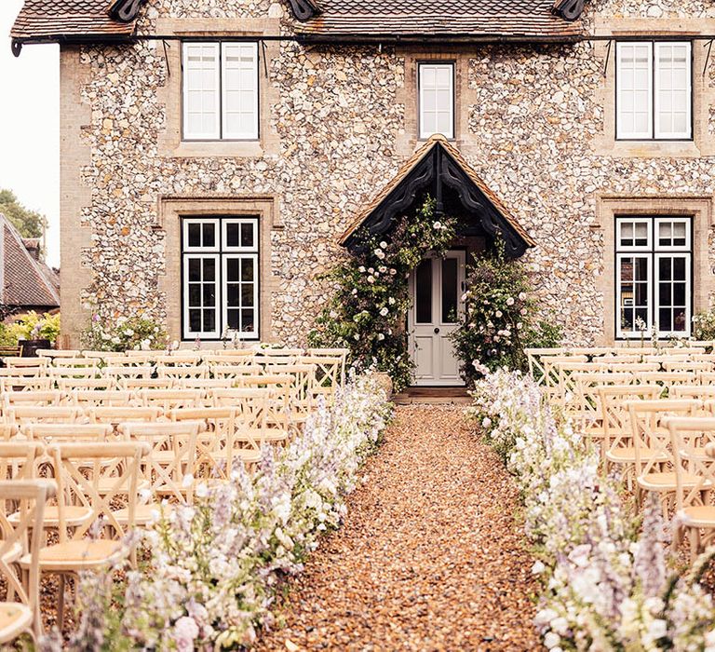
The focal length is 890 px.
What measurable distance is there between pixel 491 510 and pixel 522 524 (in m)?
0.68

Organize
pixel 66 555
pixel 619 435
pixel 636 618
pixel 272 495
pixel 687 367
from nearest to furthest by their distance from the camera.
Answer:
1. pixel 636 618
2. pixel 66 555
3. pixel 272 495
4. pixel 619 435
5. pixel 687 367

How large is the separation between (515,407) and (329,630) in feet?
15.6

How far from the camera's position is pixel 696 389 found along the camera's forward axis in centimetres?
669

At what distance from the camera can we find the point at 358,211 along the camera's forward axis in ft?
50.5

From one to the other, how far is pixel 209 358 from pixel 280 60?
6.65 metres

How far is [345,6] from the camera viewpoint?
15.7 meters

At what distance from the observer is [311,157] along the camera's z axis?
15414 millimetres

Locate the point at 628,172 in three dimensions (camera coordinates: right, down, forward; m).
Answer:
(4.72, -2.66, 15.44)

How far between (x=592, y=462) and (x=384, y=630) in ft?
5.49

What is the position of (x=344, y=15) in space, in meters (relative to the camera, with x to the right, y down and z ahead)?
(-0.24, -5.44, 15.55)

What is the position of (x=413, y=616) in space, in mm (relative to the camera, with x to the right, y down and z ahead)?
(303, 1561, 4777)

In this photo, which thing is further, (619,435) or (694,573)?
(619,435)

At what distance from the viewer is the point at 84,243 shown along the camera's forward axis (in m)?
15.4

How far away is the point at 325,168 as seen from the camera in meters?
15.4

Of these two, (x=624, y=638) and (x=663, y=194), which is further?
(x=663, y=194)

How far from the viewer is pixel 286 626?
15.1ft

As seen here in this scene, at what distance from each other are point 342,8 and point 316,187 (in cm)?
324

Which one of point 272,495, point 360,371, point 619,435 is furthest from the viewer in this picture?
point 360,371

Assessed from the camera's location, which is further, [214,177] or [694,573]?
[214,177]

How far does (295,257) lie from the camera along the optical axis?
50.4 feet

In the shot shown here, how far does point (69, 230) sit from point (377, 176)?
541 centimetres

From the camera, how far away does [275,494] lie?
5.11 m
